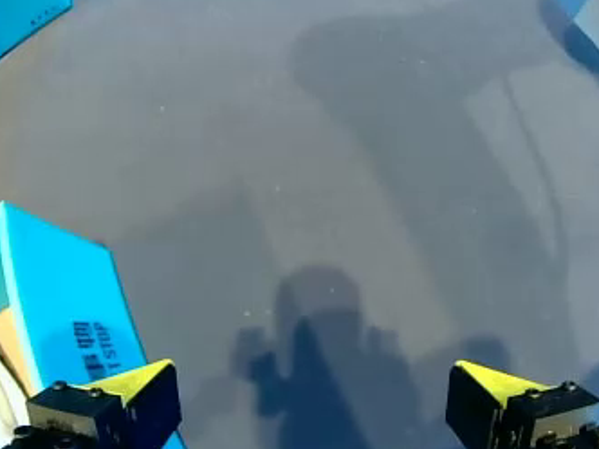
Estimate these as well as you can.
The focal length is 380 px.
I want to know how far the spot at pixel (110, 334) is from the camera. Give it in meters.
About 0.265 m
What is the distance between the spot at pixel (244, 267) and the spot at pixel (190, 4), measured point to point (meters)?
About 0.339 m
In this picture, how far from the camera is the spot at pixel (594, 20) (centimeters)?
About 55.2 cm
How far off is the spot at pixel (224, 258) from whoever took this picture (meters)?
About 0.319 m
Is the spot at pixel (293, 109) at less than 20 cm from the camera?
Nope
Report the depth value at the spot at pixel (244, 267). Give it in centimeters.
About 31.6 cm
